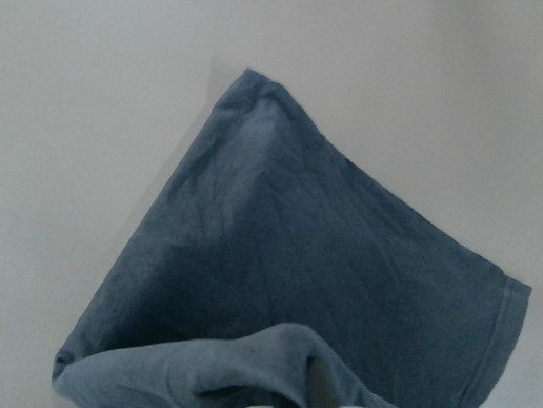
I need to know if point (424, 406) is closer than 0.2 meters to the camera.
No
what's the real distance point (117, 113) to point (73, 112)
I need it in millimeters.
The distance is about 32 millimeters.
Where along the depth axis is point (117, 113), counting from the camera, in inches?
Approximately 14.7 inches.
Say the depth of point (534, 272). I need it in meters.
That's 0.526 meters.
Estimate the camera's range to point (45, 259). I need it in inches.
I'd estimate 13.1 inches.
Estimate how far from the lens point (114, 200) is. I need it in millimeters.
It's 359 millimeters away.
